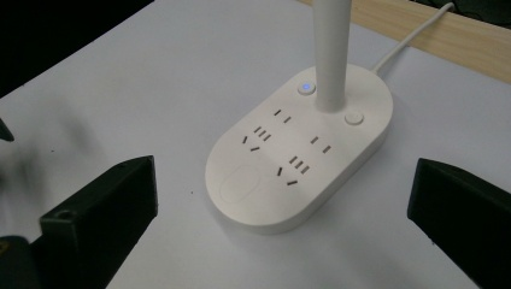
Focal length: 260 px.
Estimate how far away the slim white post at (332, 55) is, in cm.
17.3
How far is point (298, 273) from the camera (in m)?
0.192
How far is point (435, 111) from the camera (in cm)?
23.2
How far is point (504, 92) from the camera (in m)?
0.226
